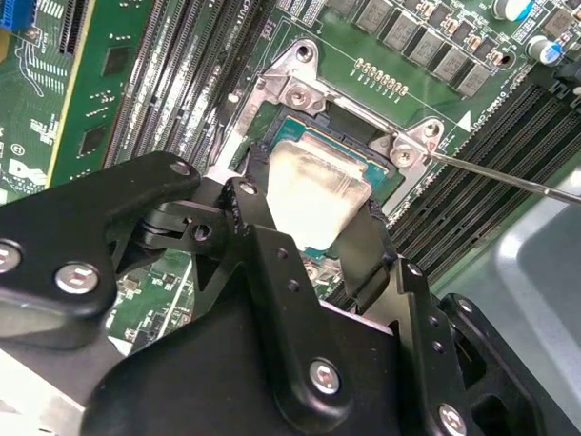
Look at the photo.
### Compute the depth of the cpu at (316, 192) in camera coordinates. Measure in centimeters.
approximately 14.6 centimeters

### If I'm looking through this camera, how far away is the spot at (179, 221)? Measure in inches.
approximately 3.9 inches

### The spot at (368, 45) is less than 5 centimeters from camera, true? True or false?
false

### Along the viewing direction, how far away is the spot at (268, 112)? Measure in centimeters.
approximately 13.8 centimeters

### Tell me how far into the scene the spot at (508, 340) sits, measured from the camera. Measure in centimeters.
approximately 15.2 centimeters

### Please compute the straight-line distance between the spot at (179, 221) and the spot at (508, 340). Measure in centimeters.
approximately 13.7 centimeters

